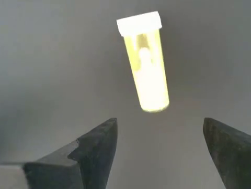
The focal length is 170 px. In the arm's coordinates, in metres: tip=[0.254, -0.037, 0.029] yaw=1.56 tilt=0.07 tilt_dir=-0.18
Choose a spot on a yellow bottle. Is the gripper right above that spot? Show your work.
Yellow bottle: pixel (143, 63)
Going straight down, the gripper lands at: (157, 110)
Gap right in the picture ≈ -0.010 m
Gap up in the picture ≈ 0.035 m
Picture right, in the arm's axes = (cos(yaw), sin(yaw)) = (cos(1.56), sin(1.56)) = (0.011, 1.000)
Picture up, in the arm's axes = (-sin(yaw), cos(yaw)) = (-1.000, 0.011)
Move = gap right · picture right + gap up · picture up = -0.010 · (0.011, 1.000) + 0.035 · (-1.000, 0.011) = (-0.035, -0.010) m
New position = tip + move = (0.254, -0.037) + (-0.035, -0.010) = (0.219, -0.047) m
Distance to move = √((-0.035)² + (-0.010)²) = 0.036 m
Lined up (within 0.02 m)? 0.036 ≥ 0.02, so no
